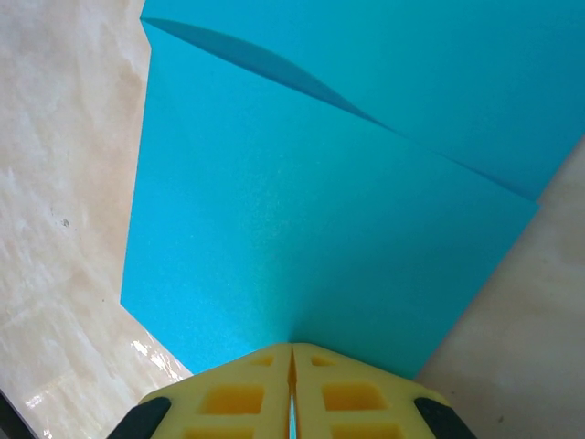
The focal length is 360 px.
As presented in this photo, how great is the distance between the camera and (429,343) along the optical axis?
72 millimetres

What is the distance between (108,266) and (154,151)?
56 mm

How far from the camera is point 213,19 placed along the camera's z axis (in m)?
0.081

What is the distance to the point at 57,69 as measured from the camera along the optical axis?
0.123 metres

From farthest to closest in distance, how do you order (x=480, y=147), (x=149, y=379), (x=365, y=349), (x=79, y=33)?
(x=149, y=379), (x=79, y=33), (x=365, y=349), (x=480, y=147)

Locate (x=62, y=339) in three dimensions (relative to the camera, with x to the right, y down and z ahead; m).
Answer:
(-0.111, 0.056, 0.172)

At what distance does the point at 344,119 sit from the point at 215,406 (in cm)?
6.1

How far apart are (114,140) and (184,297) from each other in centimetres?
5.5

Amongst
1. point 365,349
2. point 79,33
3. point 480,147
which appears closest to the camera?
point 480,147

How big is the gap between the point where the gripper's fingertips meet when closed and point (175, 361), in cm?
5.3

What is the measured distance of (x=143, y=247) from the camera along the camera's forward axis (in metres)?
0.116

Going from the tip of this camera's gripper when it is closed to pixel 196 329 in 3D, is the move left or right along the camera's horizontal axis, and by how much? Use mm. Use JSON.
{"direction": "left", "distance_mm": 30}

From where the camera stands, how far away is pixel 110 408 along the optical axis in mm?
161

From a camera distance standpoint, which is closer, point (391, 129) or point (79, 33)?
point (391, 129)

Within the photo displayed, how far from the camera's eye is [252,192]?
87mm

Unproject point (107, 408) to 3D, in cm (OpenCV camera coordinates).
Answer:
(-8.5, 8.4, 16.2)

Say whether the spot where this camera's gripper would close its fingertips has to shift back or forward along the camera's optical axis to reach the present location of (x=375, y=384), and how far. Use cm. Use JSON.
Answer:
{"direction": "back", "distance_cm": 2.5}

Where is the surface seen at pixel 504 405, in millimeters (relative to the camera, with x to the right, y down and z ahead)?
(40, 34, 67)

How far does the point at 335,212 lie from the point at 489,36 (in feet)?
0.133

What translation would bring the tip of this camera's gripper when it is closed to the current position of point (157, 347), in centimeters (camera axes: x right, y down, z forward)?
(-4.9, 0.9, 3.4)

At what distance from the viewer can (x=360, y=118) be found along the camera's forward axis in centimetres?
6.9

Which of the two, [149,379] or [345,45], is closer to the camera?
[345,45]

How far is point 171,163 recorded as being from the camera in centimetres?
9.9

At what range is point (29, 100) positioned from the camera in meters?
0.138

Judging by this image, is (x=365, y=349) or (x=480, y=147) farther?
(x=365, y=349)

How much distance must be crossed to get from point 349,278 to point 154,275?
0.226 feet
